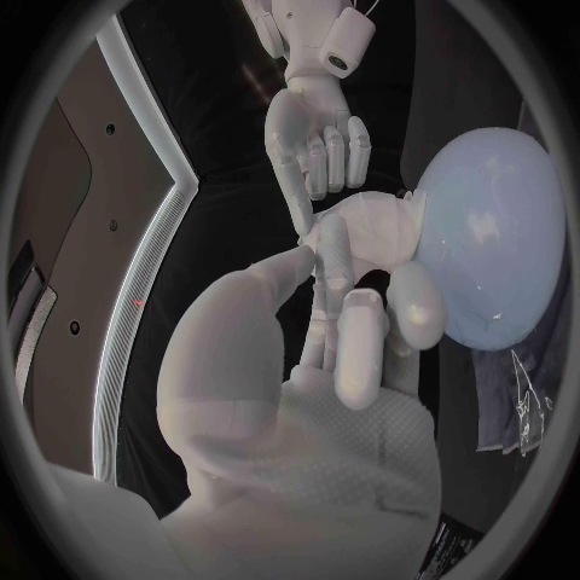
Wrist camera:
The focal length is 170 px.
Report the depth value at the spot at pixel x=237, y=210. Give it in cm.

99.7

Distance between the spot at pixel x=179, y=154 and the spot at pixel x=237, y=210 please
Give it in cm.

79.9

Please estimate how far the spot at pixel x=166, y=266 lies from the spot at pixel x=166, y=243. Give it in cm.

18.5

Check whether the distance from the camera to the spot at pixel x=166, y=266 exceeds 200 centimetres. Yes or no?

No.

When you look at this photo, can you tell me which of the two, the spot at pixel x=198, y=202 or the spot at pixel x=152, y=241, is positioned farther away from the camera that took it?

spot at pixel x=198, y=202

